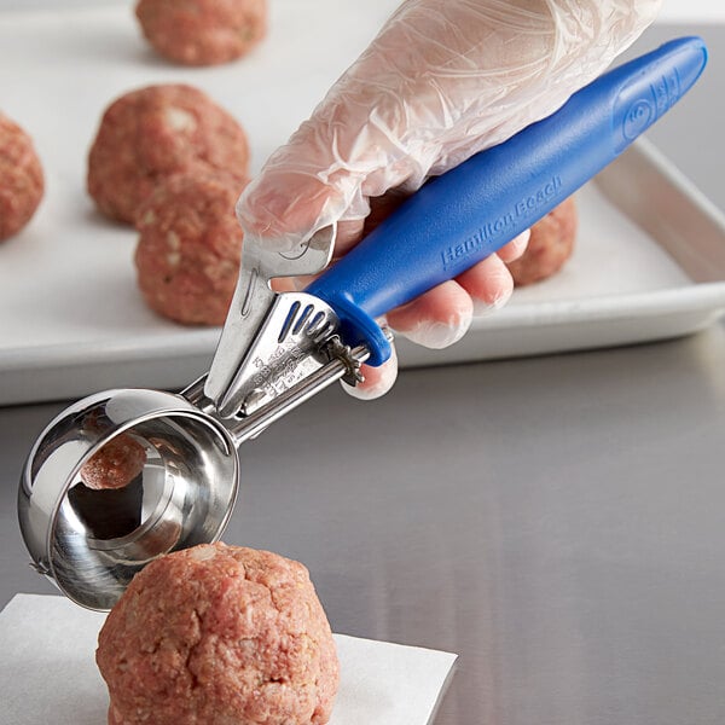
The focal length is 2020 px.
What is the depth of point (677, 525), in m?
0.56
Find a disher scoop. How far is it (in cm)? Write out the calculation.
Location: (308, 337)
Edge pixels: (33, 555), (695, 38)
Span in pixels = sqrt((695 - 33)**2 + (555 - 38)**2) = 840 px
Physical span ~ 20.3 cm
Depth = focal length * physical span / span in pixels = 2020 * 20.3 / 840 = 48.8 cm
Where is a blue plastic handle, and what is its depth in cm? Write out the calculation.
Location: (502, 193)
Edge pixels: (335, 309), (701, 45)
Span in pixels = sqrt((701 - 335)**2 + (309 - 45)**2) = 451 px
Physical span ~ 11.6 cm
Depth = focal length * physical span / span in pixels = 2020 * 11.6 / 451 = 52.0 cm
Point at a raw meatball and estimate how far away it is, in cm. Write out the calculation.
Location: (160, 145)
Edge pixels: (88, 174), (230, 115)
Span in pixels = sqrt((230 - 88)**2 + (174 - 115)**2) = 154 px
Physical span ~ 5.4 cm
Depth = focal length * physical span / span in pixels = 2020 * 5.4 / 154 = 70.8 cm
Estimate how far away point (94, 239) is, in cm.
70.3
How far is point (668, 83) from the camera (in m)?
0.55
